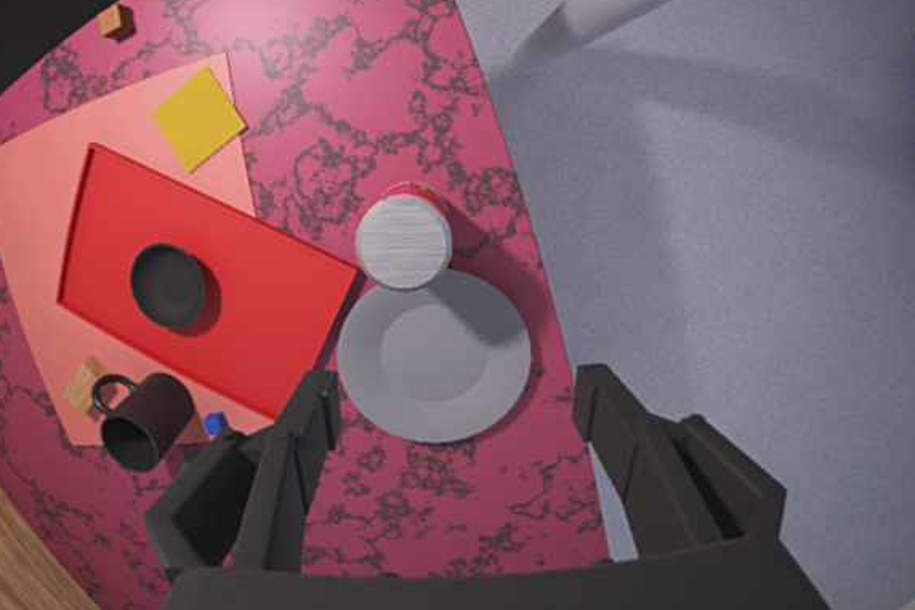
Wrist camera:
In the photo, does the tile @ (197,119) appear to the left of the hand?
yes

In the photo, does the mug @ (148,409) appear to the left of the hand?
yes

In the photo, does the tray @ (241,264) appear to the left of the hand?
yes

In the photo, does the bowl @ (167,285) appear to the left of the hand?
yes

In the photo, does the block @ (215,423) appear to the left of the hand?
yes

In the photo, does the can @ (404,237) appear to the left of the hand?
yes

